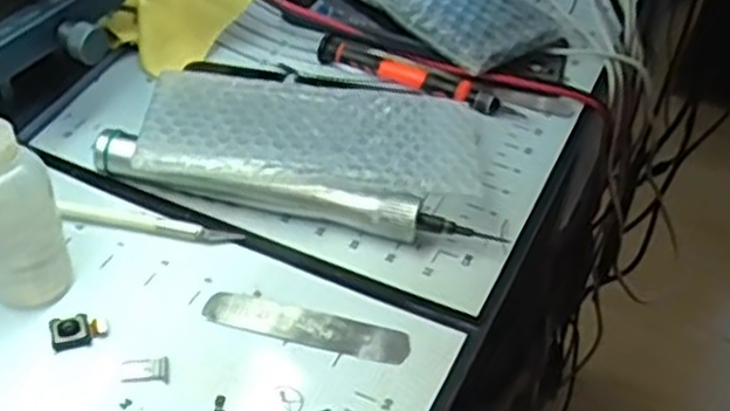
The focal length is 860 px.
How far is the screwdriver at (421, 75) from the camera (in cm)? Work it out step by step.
Edges: (319, 46), (502, 103)
Actual size parallel to the image plane: about 11.6 cm
Size in the image = sqrt((502 - 319)^2 + (103 - 46)^2) = 192 px
Depth = focal length * actual size / size in the image = 860 * 11.6 / 192 = 52.0 cm
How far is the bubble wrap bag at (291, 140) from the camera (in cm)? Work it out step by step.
Edges: (145, 111), (488, 156)
Actual size parallel to the image plane: about 18.5 cm
Size in the image = sqrt((488 - 145)^2 + (156 - 111)^2) = 346 px
Depth = focal length * actual size / size in the image = 860 * 18.5 / 346 = 46.0 cm
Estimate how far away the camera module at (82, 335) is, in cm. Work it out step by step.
Edges: (51, 336), (107, 325)
Actual size parallel to the image plane: about 2.6 cm
Size in the image = sqrt((107 - 51)^2 + (336 - 325)^2) = 57 px
Depth = focal length * actual size / size in the image = 860 * 2.6 / 57 = 39.2 cm
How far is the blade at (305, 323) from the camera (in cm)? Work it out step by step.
Edges: (206, 302), (410, 352)
Actual size parallel to the image plane: about 9.7 cm
Size in the image = sqrt((410 - 206)^2 + (352 - 302)^2) = 210 px
Depth = focal length * actual size / size in the image = 860 * 9.7 / 210 = 39.7 cm
